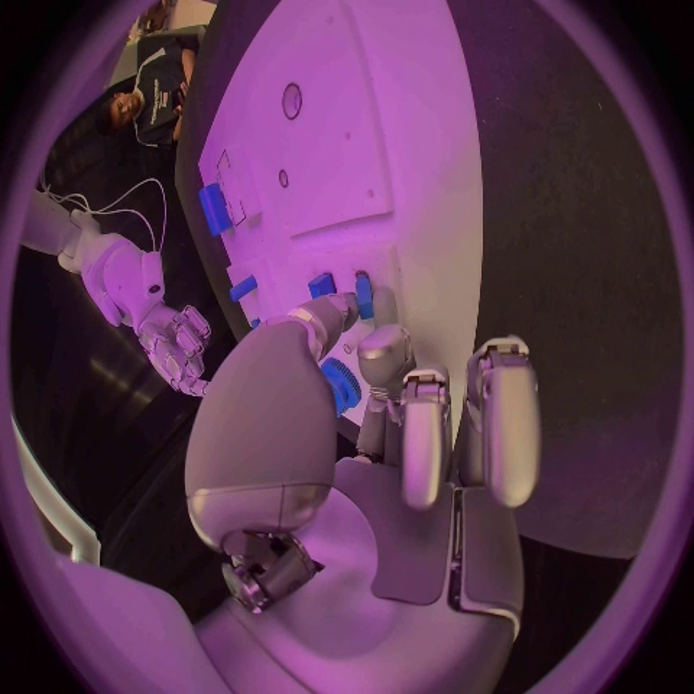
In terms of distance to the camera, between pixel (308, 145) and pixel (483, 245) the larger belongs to pixel (308, 145).
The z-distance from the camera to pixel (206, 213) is 8in.
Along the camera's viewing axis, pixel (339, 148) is 4in out.
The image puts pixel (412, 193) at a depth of 4in.
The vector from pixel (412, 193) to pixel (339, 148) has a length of 2in.
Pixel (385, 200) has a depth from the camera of 4in.
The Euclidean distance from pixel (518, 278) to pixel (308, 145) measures 6in.
